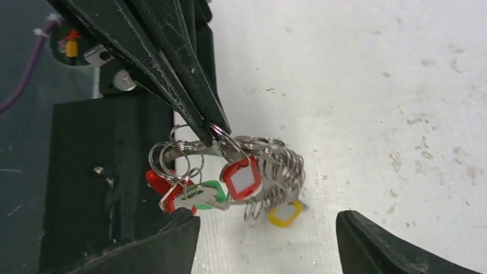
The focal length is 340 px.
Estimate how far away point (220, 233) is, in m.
0.33
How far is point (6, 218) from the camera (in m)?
0.34
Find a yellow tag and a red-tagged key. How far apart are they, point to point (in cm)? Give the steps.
Yellow tag: pixel (285, 213), depth ~ 32.7 cm
Red-tagged key: pixel (240, 175), depth ~ 17.4 cm
Difference in the image plane ~ 4.7 cm
Depth difference = 32.7 - 17.4 = 15.3 cm
Distance = sqrt(difference in the image plane**2 + depth difference**2) = sqrt(4.7**2 + 15.3**2) = 16.0 cm
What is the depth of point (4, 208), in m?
0.34
